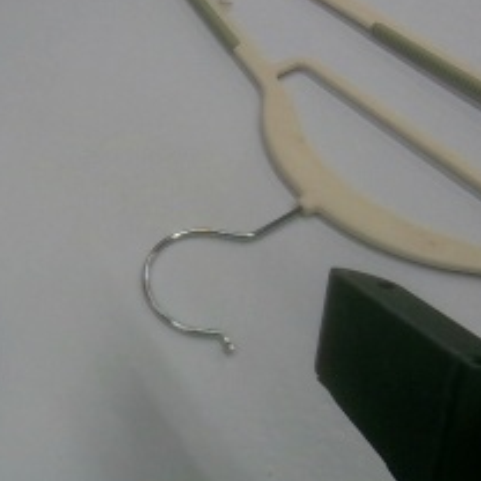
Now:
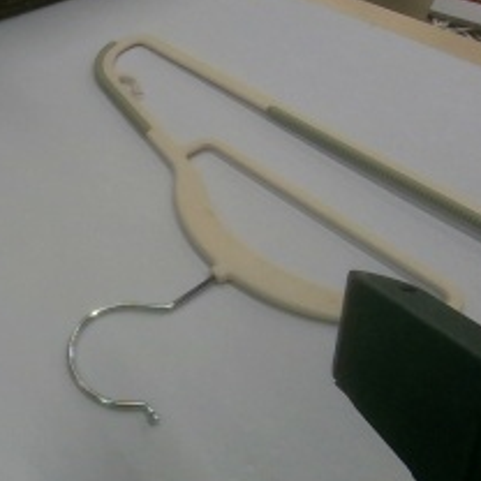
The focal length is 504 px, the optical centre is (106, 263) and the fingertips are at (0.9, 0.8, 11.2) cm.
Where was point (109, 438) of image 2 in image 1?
[181, 365]
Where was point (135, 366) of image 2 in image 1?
[211, 294]
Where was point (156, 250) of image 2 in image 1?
[238, 176]
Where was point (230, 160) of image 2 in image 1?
[324, 83]
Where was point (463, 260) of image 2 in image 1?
out of view
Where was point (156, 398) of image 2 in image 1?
[233, 327]
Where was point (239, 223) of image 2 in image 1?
[331, 152]
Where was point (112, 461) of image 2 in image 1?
[184, 386]
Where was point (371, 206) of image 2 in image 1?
out of view
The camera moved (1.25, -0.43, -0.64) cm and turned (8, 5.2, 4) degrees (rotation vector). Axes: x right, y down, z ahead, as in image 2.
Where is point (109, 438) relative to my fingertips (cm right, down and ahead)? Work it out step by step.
In image 1: (181, 365)
Lens distortion: small
With the camera's turn undone = (181, 365) rotated by (-8, -5.2, -4) degrees = (146, 435)
Disparity in x = 146 − 109 = 37 px
Pixels from centre = 146 − 106 = 40 px
Depth = (focal length × move right − pixels from centre × move ahead) / disparity = (504 × 1.25 − 40 × (-0.64)) / 37 = (630 − (-25.6)) / 37 = 655.6 / 37 = 17.7 cm
Right of the camera = (x − centre x) × depth / focal length = (109 − 106) × 17.7 / 504 = 0.1 cm
Down from the camera = (y − centre y) × depth / focal length = (438 − 263) × 17.7 / 504 = 6.1 cm
From the fingertips = (right, down, depth) − fingertips = (0.1, 6.1, 17.7) − (0.9, 0.8, 11.2) = (-0.8, 5.3, 6.5) cm
If I closed now, would that point be between the fingertips? no
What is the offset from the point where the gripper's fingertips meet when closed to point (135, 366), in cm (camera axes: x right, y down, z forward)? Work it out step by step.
In image 1: (211, 294)
Lens distortion: small
With the camera's turn undone = (211, 294) rotated by (-8, -5.2, -4) degrees = (170, 359)
Disparity in x = 170 − 135 = 35 px
Pixels from centre = 170 − 106 = 64 px
Depth = (focal length × move right − pixels from centre × move ahead) / disparity = (504 × 1.25 − 64 × (-0.64)) / 35 = (630 − (-40.96)) / 35 = 670.96 / 35 = 19.2 cm
Right of the camera = (x − centre x) × depth / focal length = (135 − 106) × 19.2 / 504 = 1.1 cm
Down from the camera = (y − centre y) × depth / focal length = (366 − 263) × 19.2 / 504 = 3.9 cm
From the fingertips = (right, down, depth) − fingertips = (1.1, 3.9, 19.2) − (0.9, 0.8, 11.2) = (0.2, 3.1, 8.0) cm
If I closed now, would that point be between the fingertips? no
